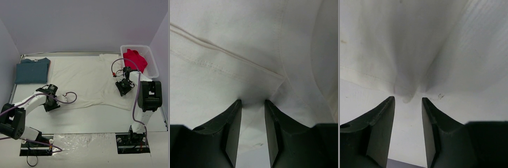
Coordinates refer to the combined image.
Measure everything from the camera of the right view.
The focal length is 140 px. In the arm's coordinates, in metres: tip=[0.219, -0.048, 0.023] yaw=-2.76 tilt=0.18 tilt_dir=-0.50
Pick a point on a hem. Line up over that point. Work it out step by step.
Hem: pixel (406, 97)
Where the gripper would land: (409, 91)
Offset right in the picture: about -0.004 m
Offset up in the picture: about -0.011 m
Picture right, in the arm's axes = (cos(yaw), sin(yaw)) = (cos(-2.76), sin(-2.76)) = (-0.928, -0.372)
Picture up, in the arm's axes = (-sin(yaw), cos(yaw)) = (0.372, -0.928)
Move = offset right * picture right + offset up * picture up = -0.004 * (-0.928, -0.372) + (-0.011) * (0.372, -0.928) = (0.000, 0.012) m
New position = tip + move = (0.219, -0.048) + (0.000, 0.012) = (0.219, -0.036) m
Length of the move = sqrt(0.000^2 + 0.012^2) = 0.012 m
Lined up to begin with (within 0.02 m)? 0.012 < 0.02, so yes
